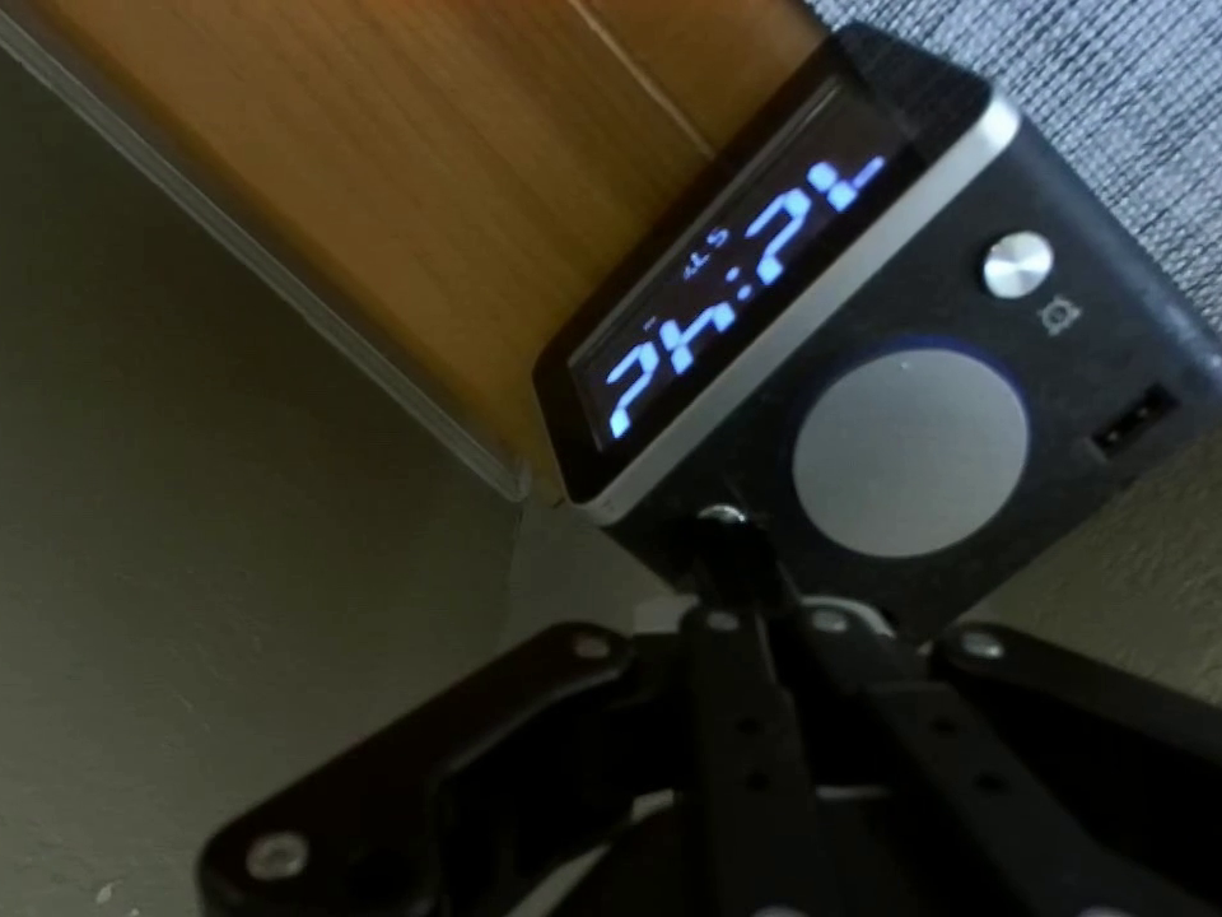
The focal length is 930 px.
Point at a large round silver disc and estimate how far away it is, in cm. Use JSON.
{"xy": [912, 454], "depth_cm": 16.0}
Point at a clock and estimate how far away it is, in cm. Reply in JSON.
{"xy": [959, 344], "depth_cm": 15.4}
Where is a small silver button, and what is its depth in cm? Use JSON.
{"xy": [1017, 265], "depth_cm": 14.7}
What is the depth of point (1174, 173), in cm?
20.4
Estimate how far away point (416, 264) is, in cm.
21.8
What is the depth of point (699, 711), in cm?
10.0
